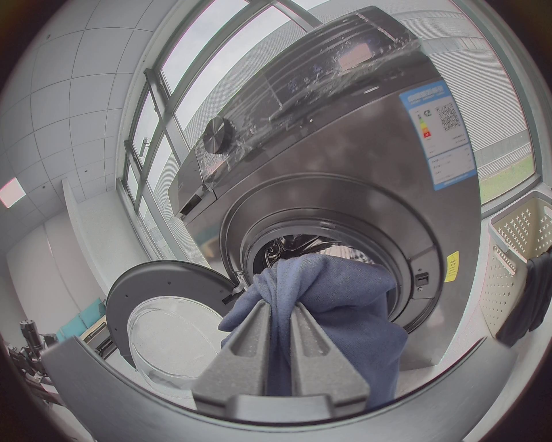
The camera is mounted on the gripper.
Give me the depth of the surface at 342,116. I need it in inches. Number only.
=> 5.2
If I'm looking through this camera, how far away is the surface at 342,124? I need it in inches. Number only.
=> 5.3
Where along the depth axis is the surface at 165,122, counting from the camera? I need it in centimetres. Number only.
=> 114.2
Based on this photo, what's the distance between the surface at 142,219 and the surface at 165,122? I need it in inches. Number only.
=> 111.2
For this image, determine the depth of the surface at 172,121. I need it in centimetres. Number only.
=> 119.6
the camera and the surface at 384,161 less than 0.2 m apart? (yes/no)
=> Yes
